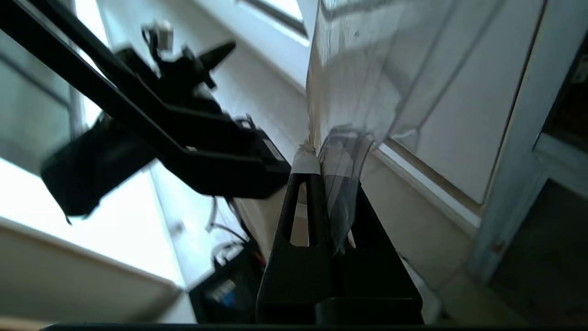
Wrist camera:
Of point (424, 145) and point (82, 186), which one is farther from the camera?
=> point (424, 145)
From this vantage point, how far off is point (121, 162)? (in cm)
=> ~59.1 cm
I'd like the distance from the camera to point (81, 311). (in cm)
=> ~128.4 cm
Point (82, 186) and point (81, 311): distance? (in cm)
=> ~105.3 cm
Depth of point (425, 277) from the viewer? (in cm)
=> ~125.4 cm
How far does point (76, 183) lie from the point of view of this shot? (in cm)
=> ~57.4 cm
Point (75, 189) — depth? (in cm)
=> ~57.6 cm
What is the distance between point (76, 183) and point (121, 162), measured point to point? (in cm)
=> ~9.2 cm
